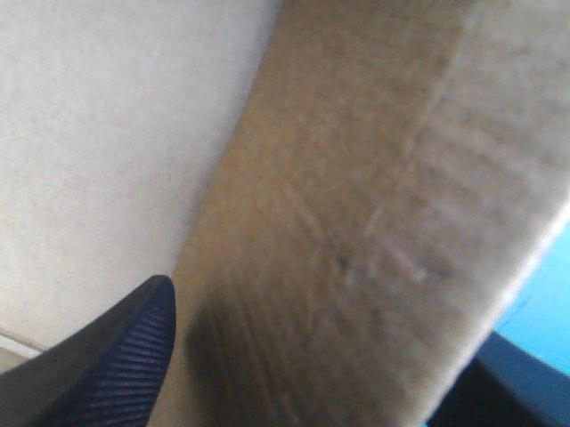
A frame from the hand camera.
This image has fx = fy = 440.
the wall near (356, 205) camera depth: 8 centimetres
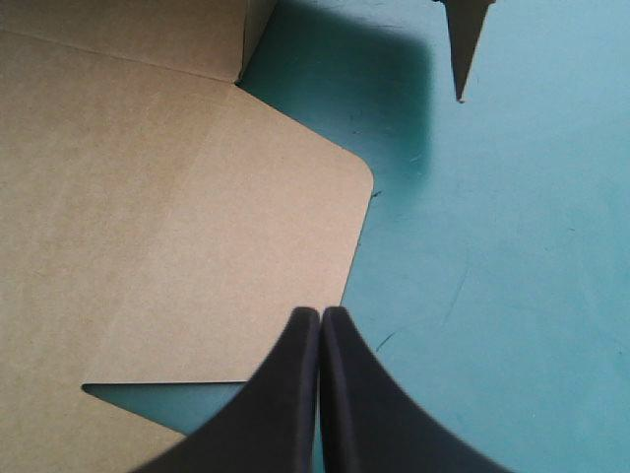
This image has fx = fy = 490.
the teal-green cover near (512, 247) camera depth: 25 centimetres
